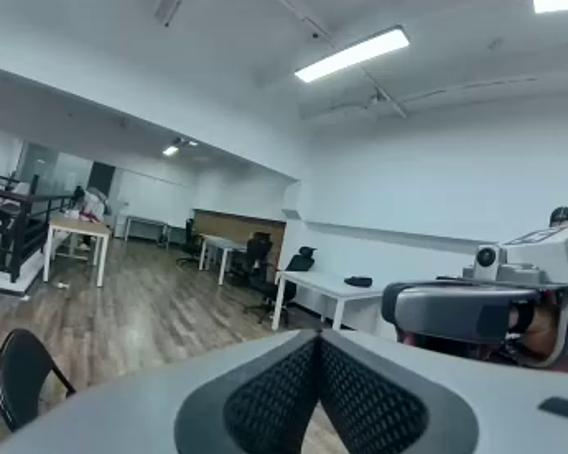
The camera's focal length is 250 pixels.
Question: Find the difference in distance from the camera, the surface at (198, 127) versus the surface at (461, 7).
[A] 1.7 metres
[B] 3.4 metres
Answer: [A] 1.7 metres

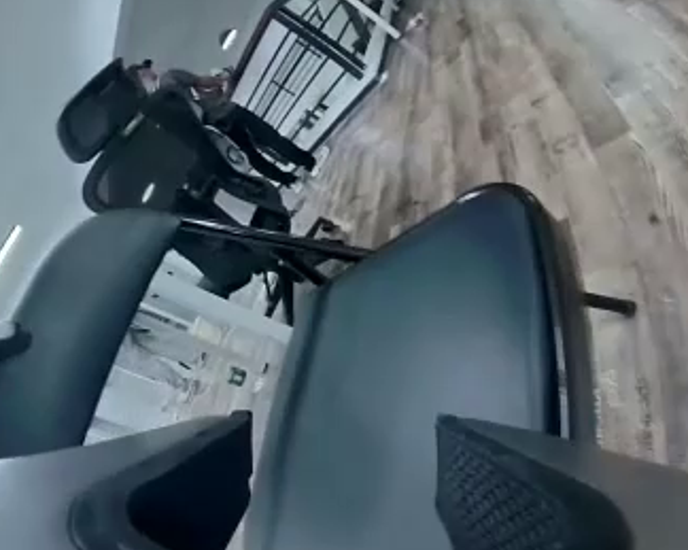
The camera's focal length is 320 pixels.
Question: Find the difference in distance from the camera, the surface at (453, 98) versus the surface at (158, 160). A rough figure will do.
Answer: 0.3 metres

